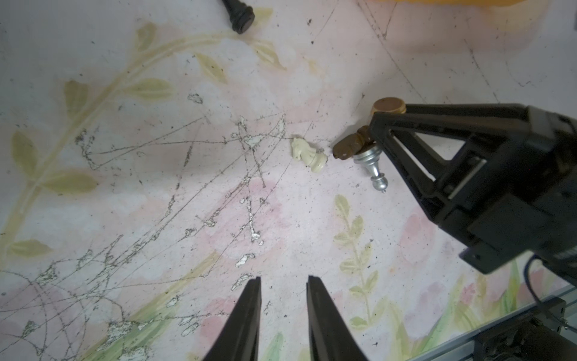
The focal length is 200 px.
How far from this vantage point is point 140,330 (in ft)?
0.542

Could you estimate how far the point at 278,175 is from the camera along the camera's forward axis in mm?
174

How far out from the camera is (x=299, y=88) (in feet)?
0.547

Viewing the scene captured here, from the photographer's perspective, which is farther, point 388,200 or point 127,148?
point 388,200

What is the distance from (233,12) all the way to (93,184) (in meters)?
0.145

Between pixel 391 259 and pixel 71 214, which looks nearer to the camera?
pixel 71 214

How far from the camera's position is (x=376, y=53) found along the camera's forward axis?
0.180 meters

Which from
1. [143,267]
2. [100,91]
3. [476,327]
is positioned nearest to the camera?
[100,91]

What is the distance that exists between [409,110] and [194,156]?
0.562 feet

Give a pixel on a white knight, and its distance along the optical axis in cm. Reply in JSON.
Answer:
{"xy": [307, 152], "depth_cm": 16.9}

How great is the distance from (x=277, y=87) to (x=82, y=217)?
6.55 inches

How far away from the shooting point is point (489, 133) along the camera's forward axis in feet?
0.337

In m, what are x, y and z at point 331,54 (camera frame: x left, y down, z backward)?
(-0.039, -0.095, -0.169)

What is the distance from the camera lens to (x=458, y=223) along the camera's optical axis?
0.123 meters

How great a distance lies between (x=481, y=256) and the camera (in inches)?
4.40

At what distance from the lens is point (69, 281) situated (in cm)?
14.5

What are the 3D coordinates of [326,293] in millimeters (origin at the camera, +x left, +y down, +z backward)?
(-17, 44, -81)

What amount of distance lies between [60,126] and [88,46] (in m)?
0.051
